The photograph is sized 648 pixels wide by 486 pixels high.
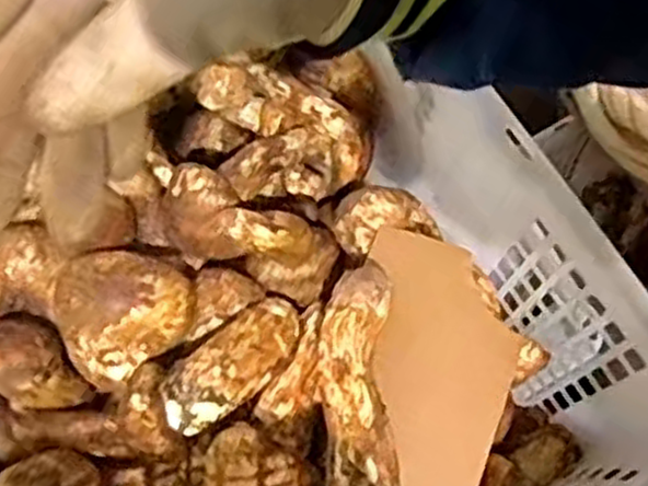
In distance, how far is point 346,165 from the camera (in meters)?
0.465

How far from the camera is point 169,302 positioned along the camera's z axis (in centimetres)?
38.5

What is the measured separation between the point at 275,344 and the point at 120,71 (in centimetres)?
20.9

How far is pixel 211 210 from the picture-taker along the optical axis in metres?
0.397

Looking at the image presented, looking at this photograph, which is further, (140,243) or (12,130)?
(140,243)

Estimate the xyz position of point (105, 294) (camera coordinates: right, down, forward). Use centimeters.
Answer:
(-10.0, 2.4, 37.7)

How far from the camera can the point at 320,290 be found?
42.6 cm

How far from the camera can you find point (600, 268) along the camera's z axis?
1.187 ft

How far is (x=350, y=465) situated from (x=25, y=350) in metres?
0.161

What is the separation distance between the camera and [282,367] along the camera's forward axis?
39.3 centimetres

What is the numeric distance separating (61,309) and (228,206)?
9.2cm

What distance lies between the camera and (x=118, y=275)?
1.253ft

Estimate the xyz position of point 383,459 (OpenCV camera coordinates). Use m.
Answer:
(0.025, 0.092, 0.349)

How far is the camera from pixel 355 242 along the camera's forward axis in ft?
1.392

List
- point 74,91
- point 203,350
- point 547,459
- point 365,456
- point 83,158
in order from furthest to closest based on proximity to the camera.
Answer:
point 547,459 → point 203,350 → point 365,456 → point 83,158 → point 74,91

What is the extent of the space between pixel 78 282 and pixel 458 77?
207 millimetres

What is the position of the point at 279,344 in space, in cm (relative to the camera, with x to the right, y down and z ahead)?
(-2.1, 4.8, 39.0)

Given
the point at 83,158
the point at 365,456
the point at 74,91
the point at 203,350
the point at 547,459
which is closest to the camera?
the point at 74,91

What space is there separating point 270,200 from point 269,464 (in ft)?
0.508

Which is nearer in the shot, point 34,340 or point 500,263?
point 34,340

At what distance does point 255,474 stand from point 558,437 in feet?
0.537

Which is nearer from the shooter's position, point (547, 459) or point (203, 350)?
point (203, 350)

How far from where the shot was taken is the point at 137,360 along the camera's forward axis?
0.385 metres
